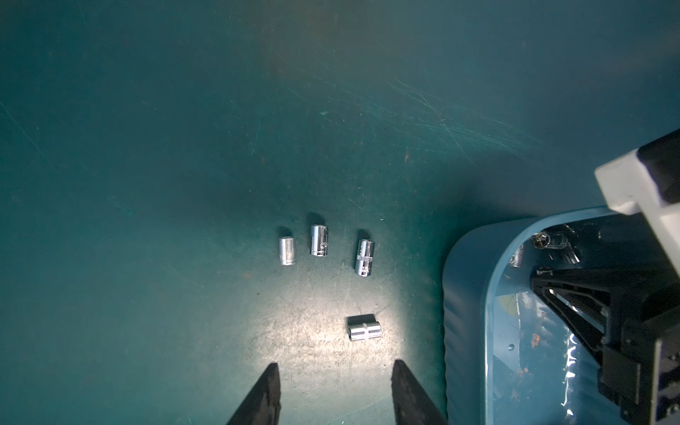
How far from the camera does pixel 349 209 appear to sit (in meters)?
0.182

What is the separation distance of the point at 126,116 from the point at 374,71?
0.557 ft

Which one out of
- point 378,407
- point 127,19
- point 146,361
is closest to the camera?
point 127,19

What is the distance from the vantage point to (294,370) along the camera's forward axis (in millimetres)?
188

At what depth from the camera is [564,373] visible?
230 millimetres

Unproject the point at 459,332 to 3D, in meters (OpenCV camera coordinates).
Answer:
(0.087, 0.074, 0.169)

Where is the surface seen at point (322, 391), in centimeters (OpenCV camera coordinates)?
(-1.2, 13.0, 19.4)

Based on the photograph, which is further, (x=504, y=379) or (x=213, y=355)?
(x=504, y=379)

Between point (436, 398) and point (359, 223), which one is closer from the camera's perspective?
point (359, 223)

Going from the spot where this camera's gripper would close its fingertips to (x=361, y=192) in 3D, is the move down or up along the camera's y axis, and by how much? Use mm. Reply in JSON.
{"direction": "up", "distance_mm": 71}

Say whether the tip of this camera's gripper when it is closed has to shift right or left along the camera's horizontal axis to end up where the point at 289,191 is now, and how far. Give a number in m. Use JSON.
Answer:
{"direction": "left", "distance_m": 0.035}

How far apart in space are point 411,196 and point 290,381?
16.8 cm

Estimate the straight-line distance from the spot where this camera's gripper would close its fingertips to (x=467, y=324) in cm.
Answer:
10.5

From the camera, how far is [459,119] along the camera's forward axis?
18.9 centimetres

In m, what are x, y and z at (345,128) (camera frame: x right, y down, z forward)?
(0.006, -0.064, 0.176)

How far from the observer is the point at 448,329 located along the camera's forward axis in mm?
188

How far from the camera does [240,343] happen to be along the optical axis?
180 mm

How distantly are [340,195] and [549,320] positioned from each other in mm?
224

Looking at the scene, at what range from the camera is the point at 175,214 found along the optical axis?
6.46 inches

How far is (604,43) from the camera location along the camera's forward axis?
0.203 metres

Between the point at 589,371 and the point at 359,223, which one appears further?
the point at 589,371

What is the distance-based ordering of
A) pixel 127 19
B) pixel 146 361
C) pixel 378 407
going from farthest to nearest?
pixel 378 407, pixel 146 361, pixel 127 19

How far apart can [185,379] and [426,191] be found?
22.7cm

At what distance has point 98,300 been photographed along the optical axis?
0.162 meters

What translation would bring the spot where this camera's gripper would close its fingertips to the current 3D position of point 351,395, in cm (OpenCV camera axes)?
(1.2, 8.6, 10.4)

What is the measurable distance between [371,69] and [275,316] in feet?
0.614

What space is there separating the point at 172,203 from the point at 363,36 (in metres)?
0.174
